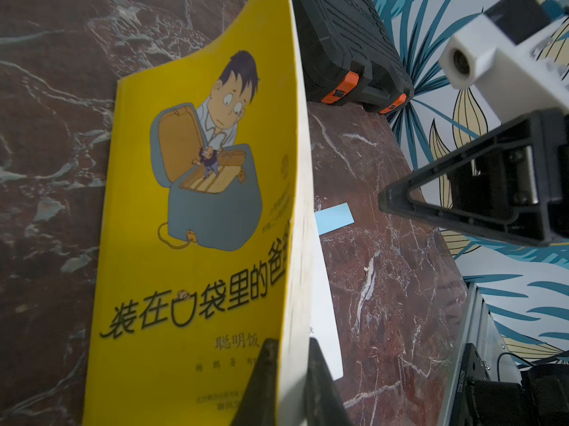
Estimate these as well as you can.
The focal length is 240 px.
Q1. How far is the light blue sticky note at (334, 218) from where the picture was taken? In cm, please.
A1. about 30.4 centimetres

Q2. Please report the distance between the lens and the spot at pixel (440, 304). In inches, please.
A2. about 16.5 inches

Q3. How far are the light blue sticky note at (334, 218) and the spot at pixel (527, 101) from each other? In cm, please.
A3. about 19.4 centimetres

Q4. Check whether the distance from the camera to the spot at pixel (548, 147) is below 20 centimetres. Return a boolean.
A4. true

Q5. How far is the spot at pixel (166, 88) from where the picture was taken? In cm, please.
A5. about 15.7 centimetres

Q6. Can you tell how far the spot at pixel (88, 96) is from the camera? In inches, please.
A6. about 6.6 inches

